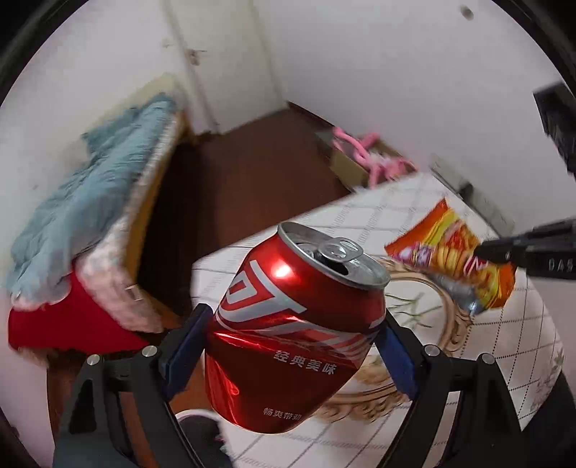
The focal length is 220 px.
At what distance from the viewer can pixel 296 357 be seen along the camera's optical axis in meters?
0.078

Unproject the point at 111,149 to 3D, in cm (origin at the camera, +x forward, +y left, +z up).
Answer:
(132.3, 155.9, 82.7)

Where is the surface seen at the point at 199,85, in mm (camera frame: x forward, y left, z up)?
(1626, 894, 1570)

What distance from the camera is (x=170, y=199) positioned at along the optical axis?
4.828ft

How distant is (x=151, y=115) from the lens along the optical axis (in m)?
1.290

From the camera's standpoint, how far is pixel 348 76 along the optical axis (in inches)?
38.39

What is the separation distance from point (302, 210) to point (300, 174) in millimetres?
315

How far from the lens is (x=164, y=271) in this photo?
102.3 centimetres

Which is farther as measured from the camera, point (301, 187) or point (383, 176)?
point (301, 187)

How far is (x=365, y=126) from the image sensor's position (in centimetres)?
110.2

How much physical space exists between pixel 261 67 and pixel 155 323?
7.917ft

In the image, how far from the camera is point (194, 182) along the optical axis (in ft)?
5.025

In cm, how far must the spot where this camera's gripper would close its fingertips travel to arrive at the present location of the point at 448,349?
25.5

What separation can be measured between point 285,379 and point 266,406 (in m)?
0.020

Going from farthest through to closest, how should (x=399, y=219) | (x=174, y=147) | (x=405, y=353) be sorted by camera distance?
(x=174, y=147)
(x=399, y=219)
(x=405, y=353)

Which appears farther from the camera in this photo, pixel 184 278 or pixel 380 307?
pixel 184 278

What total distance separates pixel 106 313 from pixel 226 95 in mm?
2194

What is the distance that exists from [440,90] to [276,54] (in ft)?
6.556

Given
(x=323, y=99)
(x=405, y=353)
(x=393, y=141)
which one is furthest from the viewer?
(x=323, y=99)

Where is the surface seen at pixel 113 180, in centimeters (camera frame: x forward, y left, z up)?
(55.5, 60.8, 22.0)

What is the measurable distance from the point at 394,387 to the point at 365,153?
1.000 metres

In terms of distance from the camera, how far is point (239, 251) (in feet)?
1.330

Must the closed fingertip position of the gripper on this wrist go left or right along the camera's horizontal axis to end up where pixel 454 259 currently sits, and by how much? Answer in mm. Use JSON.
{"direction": "right", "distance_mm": 137}

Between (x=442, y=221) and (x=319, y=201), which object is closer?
(x=442, y=221)

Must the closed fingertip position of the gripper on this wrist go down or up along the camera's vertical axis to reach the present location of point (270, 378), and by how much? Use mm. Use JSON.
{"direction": "down", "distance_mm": 21}

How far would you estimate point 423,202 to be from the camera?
0.380 meters

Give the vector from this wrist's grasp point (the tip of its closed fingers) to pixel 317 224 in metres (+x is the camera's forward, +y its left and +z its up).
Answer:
(0.273, -0.050, 0.070)
